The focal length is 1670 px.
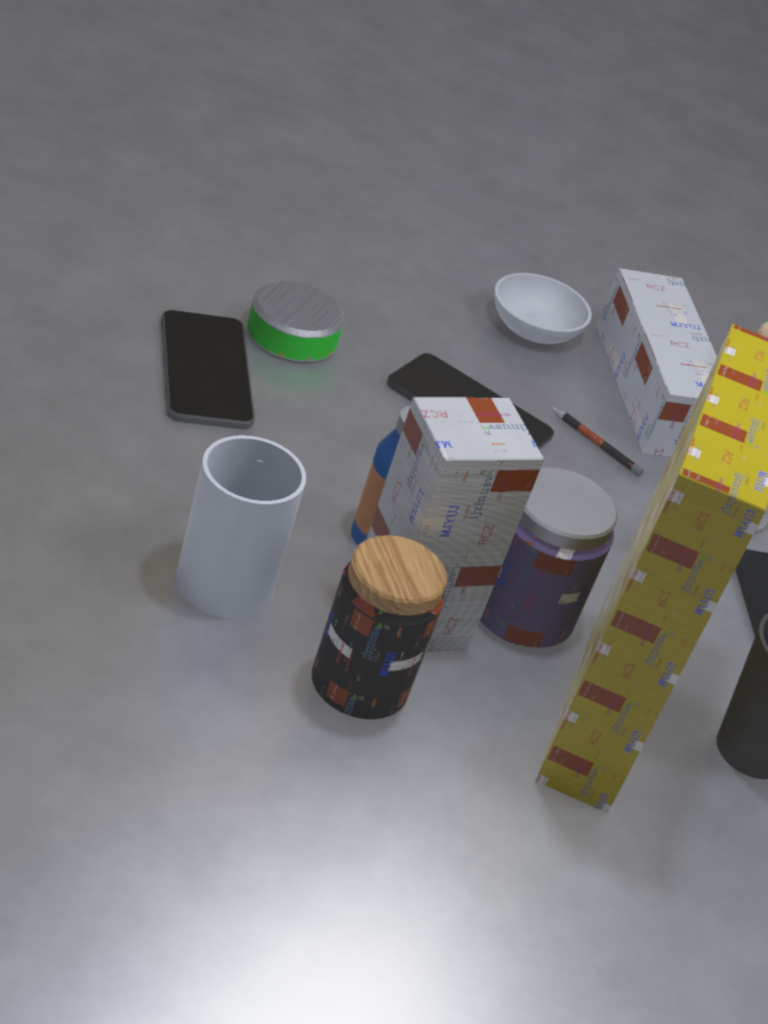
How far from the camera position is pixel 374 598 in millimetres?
1118

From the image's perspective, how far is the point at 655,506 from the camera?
3.731ft

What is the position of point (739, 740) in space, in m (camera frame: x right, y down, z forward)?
(0.262, 0.168, 1.232)

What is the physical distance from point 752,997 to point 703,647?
0.329m

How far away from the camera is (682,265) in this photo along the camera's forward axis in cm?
182.4

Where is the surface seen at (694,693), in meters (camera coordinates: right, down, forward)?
(0.241, 0.141, 1.300)

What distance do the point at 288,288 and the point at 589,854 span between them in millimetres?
623

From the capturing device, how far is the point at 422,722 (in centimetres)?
120.3

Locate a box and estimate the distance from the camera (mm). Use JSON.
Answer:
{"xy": [460, 498], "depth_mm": 1155}

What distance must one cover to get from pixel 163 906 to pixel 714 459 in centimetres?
43.6

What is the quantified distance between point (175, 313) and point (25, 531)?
325 mm

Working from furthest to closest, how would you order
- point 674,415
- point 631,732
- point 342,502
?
point 674,415 → point 342,502 → point 631,732

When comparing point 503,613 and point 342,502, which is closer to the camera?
point 503,613

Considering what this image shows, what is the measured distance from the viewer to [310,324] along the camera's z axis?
149.1cm

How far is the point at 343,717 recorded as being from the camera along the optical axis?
1.187 meters

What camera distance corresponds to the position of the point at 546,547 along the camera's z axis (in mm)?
1226

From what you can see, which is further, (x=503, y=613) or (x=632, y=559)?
(x=503, y=613)

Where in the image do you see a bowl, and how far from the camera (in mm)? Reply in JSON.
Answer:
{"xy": [541, 308], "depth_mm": 1667}

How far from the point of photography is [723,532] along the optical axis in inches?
40.15
